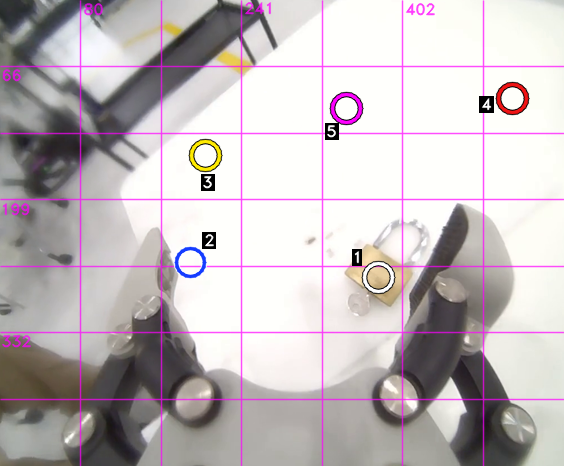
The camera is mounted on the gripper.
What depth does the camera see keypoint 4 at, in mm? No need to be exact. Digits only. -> 240
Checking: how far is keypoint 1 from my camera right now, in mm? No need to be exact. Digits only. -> 213
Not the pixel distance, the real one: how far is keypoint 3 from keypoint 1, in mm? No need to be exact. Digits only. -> 304
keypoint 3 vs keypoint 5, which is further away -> keypoint 3
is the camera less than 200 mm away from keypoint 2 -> No.
